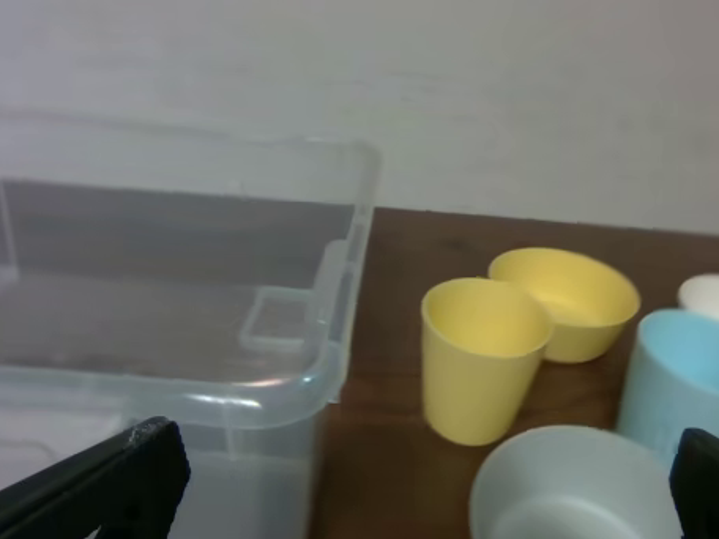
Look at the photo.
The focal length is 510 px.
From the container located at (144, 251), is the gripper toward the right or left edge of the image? right
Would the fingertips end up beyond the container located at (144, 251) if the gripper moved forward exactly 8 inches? No.
